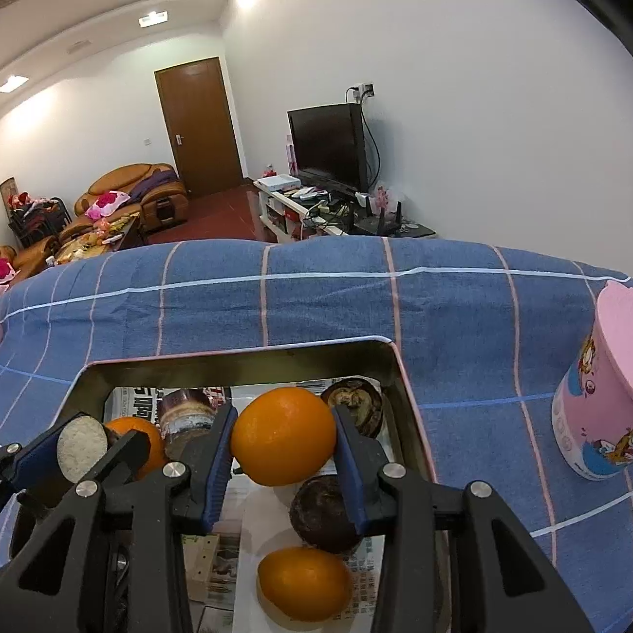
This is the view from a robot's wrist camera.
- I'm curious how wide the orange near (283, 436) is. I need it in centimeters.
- ~3.8 cm
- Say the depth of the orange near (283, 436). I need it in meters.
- ~0.094 m
